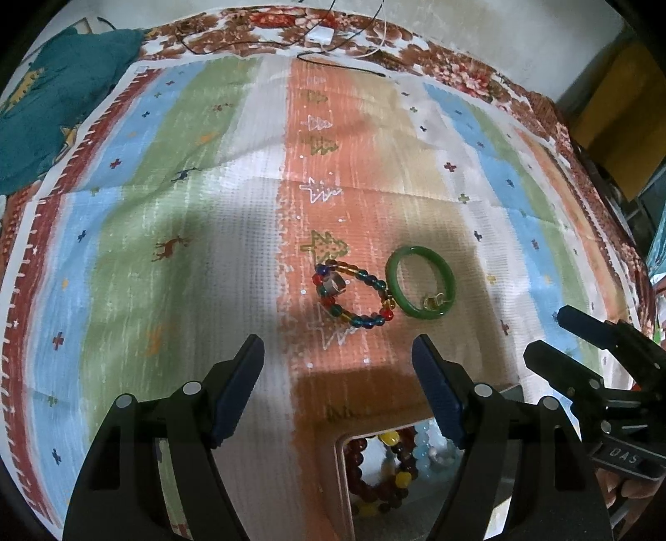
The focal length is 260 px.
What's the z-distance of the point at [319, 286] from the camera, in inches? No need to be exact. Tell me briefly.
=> The camera is separated from the point at [319, 286] by 8 in.
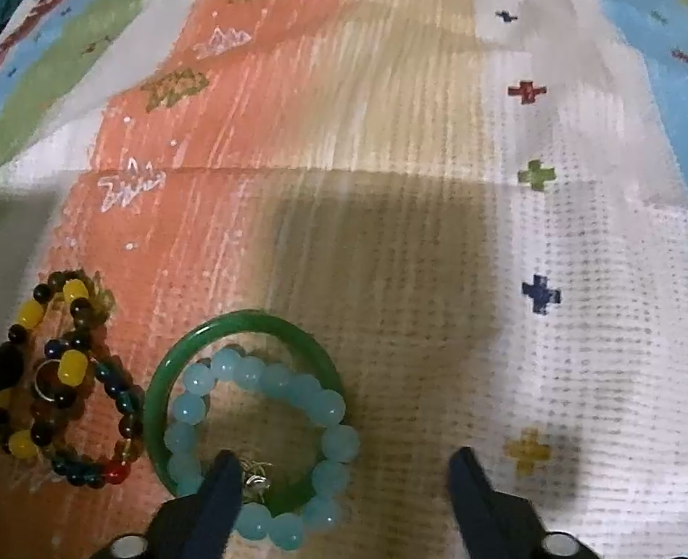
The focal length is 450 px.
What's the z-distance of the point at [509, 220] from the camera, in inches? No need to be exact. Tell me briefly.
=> The camera is separated from the point at [509, 220] by 7 in.
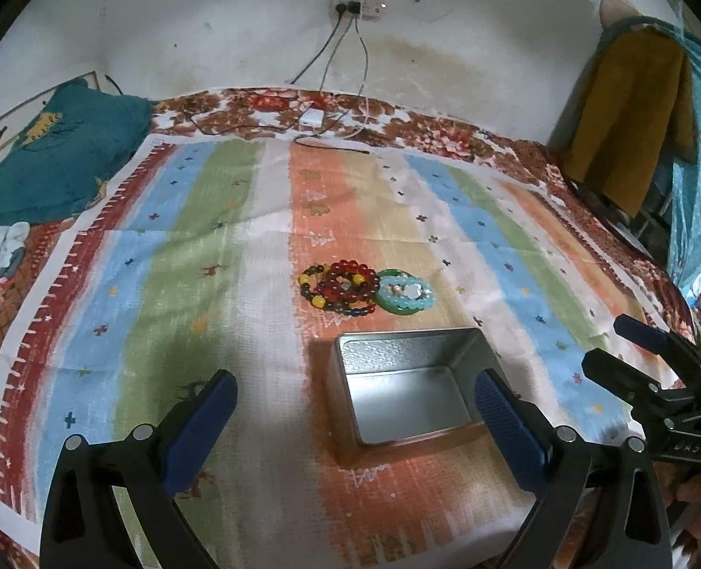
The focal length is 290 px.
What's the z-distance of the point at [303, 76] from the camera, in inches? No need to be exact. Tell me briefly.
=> The camera is separated from the point at [303, 76] by 33 in.
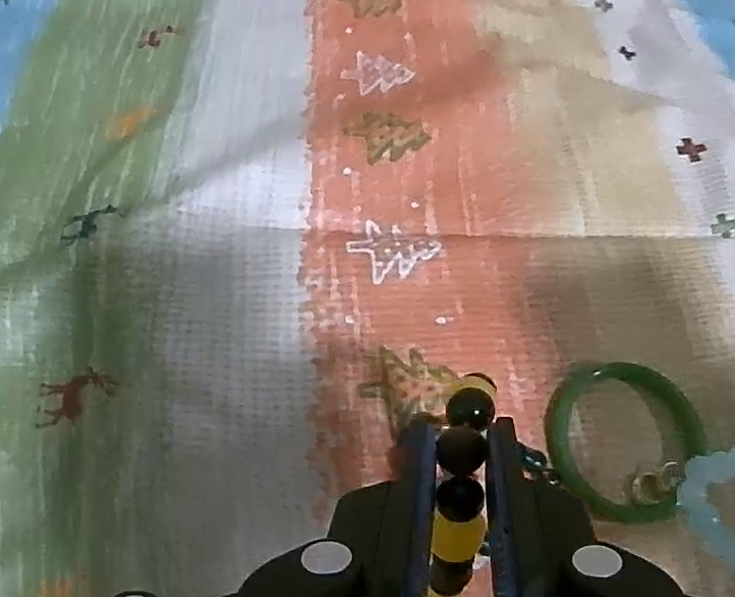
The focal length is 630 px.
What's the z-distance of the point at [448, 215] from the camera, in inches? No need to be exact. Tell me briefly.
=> The camera is separated from the point at [448, 215] by 12 in.
